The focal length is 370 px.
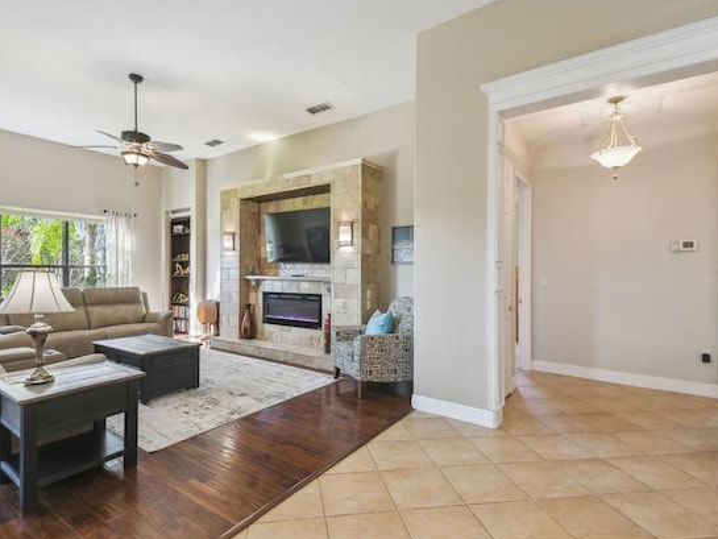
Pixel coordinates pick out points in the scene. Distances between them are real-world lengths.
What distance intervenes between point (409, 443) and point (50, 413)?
237cm

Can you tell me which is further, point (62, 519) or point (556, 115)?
point (556, 115)

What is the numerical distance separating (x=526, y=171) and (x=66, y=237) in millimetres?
7664

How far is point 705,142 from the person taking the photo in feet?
13.5

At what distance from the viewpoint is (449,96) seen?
3.39m

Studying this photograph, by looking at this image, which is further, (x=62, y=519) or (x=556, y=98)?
(x=556, y=98)

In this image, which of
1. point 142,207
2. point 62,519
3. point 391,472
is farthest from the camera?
point 142,207

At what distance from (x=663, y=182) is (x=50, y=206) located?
29.1ft

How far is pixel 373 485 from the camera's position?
7.67ft

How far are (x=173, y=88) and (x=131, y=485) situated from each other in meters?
4.21

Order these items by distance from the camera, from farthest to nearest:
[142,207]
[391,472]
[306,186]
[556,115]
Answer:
[142,207] → [306,186] → [556,115] → [391,472]

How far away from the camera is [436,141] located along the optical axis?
3470 mm

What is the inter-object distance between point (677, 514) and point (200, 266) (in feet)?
23.6

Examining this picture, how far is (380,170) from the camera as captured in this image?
524cm

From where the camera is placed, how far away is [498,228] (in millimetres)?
3231

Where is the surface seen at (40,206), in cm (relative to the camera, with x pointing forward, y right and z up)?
(599, -542, 107)

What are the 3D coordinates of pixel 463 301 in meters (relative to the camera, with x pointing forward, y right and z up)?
(3.34, 0.90, -0.28)

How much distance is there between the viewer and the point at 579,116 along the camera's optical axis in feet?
13.4

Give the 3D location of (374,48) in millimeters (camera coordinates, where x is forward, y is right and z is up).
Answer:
(3698, 146, 2192)

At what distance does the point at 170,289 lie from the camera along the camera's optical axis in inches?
308

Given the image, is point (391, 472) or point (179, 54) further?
point (179, 54)

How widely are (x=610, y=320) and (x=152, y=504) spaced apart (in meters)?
4.95

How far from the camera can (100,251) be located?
6.97 meters
